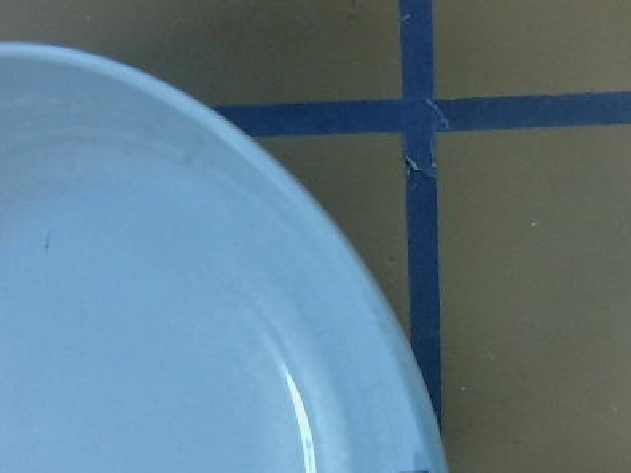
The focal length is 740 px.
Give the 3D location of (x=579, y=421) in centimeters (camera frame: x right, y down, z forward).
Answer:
(8.8, 6.2, 23.8)

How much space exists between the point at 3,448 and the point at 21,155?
7.9 cm

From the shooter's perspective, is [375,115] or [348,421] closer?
[348,421]

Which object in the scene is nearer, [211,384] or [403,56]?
[211,384]

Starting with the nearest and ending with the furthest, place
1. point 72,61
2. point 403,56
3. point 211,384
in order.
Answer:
point 72,61 → point 211,384 → point 403,56

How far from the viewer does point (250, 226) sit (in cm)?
16.6

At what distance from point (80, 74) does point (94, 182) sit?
0.082ft

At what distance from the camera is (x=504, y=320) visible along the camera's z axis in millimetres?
234

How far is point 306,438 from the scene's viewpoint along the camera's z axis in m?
0.174

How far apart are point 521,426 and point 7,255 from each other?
0.164 metres

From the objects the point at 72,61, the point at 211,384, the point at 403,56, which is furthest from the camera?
the point at 403,56

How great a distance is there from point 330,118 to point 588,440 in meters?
0.137

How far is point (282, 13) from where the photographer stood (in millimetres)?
223

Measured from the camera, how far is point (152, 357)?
7.12 inches

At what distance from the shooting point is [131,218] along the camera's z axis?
17.3 cm

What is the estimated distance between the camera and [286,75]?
22.6cm

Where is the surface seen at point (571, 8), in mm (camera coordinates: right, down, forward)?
(76, -68, 213)

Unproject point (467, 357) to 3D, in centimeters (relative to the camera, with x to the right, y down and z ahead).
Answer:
(5.0, 4.0, 23.7)

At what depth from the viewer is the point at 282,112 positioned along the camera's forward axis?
0.751 feet

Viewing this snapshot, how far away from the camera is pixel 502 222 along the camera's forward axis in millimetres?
228

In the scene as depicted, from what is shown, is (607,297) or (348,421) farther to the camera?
(607,297)

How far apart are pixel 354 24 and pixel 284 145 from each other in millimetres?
42

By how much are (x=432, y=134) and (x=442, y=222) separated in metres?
0.028
